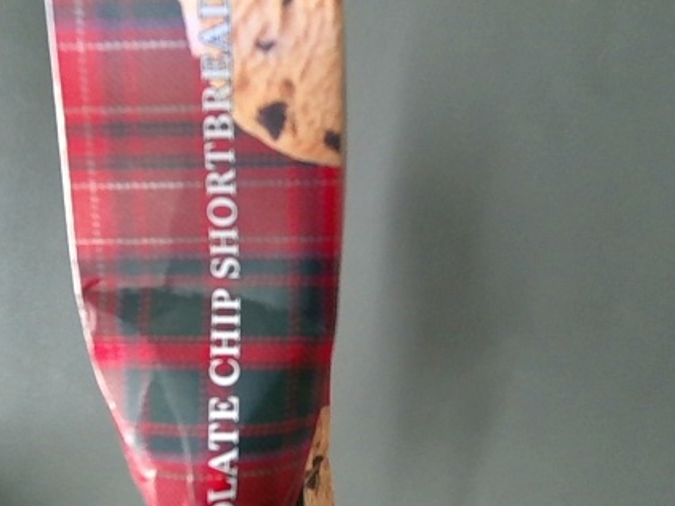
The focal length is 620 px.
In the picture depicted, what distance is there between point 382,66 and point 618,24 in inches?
6.08

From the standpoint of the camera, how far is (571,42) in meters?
0.429

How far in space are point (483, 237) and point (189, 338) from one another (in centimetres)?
37.2

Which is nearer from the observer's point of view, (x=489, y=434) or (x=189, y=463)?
(x=189, y=463)

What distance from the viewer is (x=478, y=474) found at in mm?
463

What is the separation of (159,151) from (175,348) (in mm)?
30

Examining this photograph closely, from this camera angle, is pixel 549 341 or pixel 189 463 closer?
pixel 189 463

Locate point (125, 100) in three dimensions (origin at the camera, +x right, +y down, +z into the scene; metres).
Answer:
(-0.032, -0.023, 0.092)

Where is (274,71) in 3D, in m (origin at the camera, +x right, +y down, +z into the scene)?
(-0.009, -0.026, 0.091)

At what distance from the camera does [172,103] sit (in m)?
0.092

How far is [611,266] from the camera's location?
17.44 inches

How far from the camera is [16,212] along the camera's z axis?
1.502 ft

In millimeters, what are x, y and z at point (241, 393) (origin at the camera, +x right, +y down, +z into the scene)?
(-15, 22, 96)

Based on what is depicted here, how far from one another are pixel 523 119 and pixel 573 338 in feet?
0.517

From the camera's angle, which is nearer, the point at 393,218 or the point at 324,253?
the point at 324,253

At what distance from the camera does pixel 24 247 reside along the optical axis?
0.460 metres

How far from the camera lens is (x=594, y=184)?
0.438 meters

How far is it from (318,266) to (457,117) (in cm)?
36.4

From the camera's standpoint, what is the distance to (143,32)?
3.55 inches

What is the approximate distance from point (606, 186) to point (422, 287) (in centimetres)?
14.1

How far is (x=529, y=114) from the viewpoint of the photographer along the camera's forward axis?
435 mm
